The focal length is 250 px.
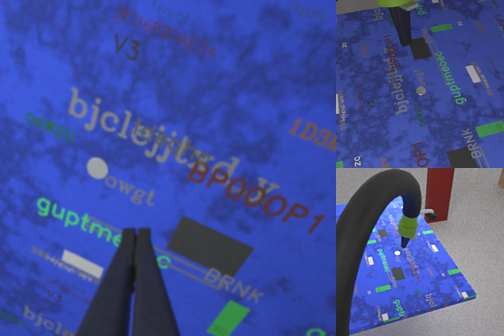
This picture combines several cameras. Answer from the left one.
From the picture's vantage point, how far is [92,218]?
263 millimetres

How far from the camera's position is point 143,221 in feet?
0.828

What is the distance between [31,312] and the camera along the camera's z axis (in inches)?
13.37

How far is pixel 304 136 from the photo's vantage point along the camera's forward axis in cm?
20.0

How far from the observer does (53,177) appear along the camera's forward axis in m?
0.253

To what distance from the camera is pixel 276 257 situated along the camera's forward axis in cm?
24.1

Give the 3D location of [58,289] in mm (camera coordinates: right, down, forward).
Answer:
(-141, 155, 312)

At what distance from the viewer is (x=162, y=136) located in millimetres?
218

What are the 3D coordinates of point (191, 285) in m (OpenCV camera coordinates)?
(0.023, 0.125, 0.271)

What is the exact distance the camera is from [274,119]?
19.9 centimetres

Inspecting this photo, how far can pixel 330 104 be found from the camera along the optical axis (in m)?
0.190

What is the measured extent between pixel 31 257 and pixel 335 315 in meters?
0.332

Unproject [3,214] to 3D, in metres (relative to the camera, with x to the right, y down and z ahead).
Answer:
(-0.196, 0.056, 0.284)
